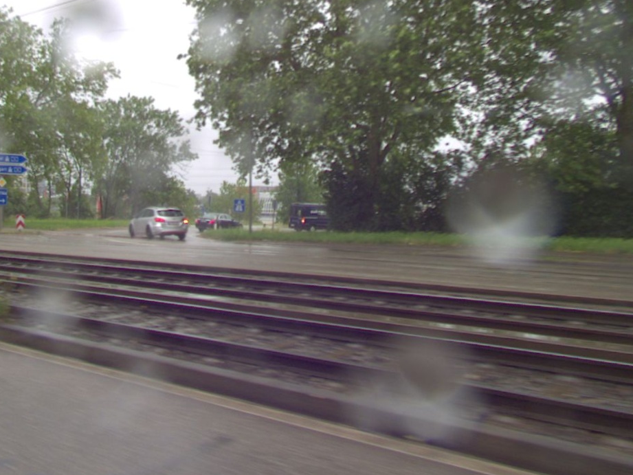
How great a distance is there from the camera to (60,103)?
42871mm

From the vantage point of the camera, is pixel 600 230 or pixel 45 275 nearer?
pixel 45 275

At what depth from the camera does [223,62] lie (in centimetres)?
3217

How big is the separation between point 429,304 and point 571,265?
37.4 feet

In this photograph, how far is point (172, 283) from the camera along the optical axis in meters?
13.1

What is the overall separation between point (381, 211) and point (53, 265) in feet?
70.7

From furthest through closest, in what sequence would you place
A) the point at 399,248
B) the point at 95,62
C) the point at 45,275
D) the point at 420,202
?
the point at 95,62
the point at 420,202
the point at 399,248
the point at 45,275

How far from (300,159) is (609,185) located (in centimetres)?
1370

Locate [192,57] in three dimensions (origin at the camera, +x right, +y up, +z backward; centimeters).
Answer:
(-608, 856, -3256)

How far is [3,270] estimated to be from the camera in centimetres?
1360

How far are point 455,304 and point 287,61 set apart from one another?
2648 cm

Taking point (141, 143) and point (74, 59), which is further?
point (141, 143)

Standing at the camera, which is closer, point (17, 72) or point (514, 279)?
point (514, 279)

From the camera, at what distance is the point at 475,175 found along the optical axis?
31870 mm

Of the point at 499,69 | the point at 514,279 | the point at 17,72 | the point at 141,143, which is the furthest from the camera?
the point at 141,143

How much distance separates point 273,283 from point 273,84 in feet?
55.2

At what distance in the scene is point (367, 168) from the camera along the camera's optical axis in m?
37.5

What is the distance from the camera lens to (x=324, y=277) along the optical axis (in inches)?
571

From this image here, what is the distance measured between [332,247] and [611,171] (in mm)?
10760

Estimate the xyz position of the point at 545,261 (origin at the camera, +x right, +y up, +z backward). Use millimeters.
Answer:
(6356, -622, -20699)

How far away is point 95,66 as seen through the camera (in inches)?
1802

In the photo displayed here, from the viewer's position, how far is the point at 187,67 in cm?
3224

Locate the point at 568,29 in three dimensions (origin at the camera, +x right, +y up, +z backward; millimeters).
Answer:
(7780, 6381, -22521)
